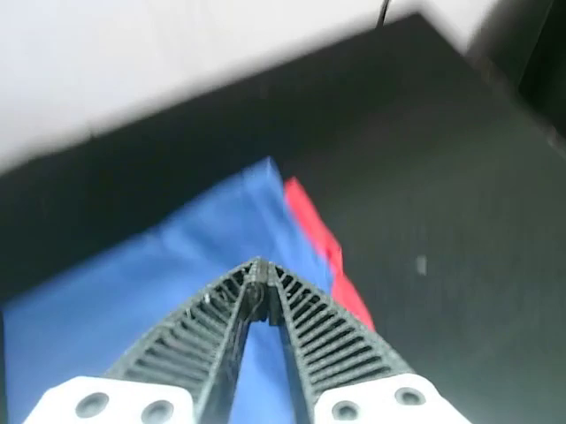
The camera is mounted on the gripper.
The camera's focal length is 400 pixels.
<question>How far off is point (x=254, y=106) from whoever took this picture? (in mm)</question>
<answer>374</answer>
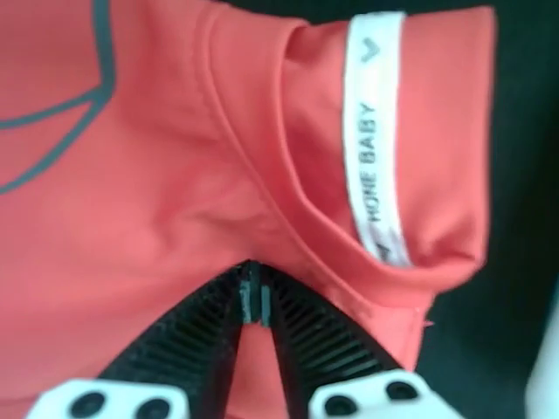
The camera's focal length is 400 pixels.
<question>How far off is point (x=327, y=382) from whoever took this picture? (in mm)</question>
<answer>81</answer>
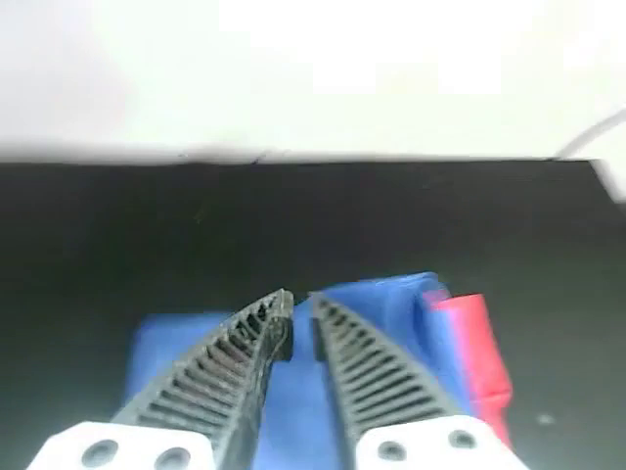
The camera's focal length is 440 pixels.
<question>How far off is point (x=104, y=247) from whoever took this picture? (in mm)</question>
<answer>322</answer>
